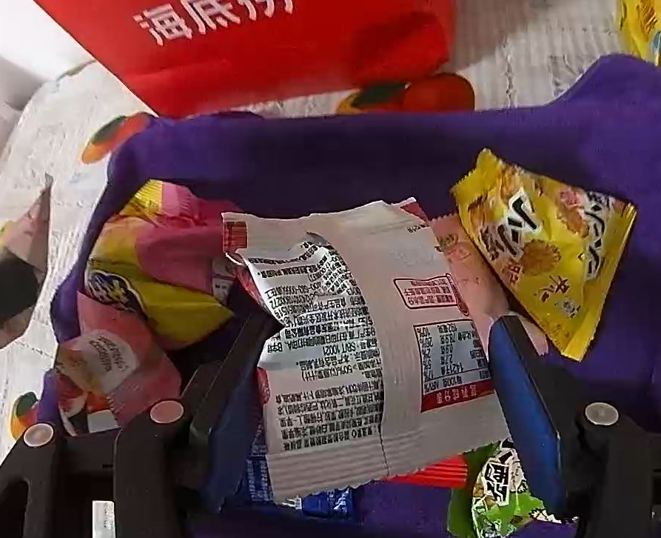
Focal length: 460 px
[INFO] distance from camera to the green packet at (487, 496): 138 millimetres
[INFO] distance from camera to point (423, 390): 109 millimetres
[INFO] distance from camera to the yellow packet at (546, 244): 147 millimetres
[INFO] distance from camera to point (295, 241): 119 millimetres
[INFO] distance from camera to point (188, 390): 90 millimetres
